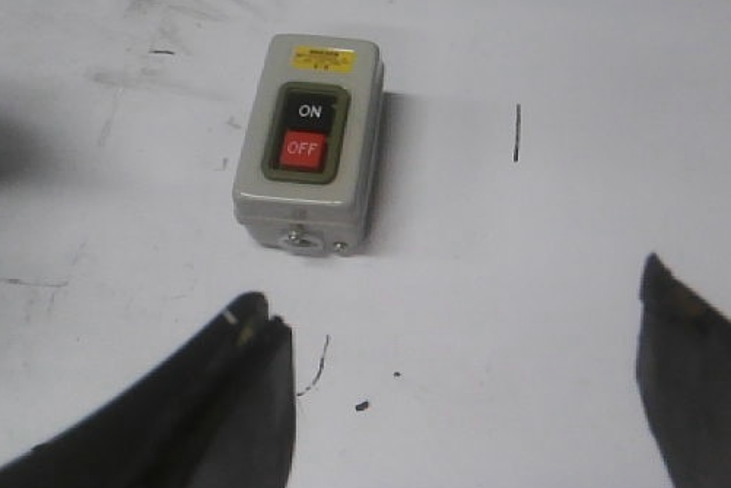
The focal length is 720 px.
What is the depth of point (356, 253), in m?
0.35
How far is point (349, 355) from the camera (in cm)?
32.6
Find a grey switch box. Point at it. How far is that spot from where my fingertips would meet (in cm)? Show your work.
Where the fingertips would meet: at (465, 339), depth ≈ 11.7 cm
Grey switch box: at (307, 167), depth ≈ 31.6 cm
Forward = object depth - fingertip depth = 31.6 - 11.7 = 19.9 cm
Right of the fingertips ≈ -6.4 cm
Down from the fingertips ≈ -2.1 cm
Distance = √(forward² + right² + down²) = √(19.9² + (-6.4)² + (-2.1)²) = 21.0 cm
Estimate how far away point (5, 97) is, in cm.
39.2
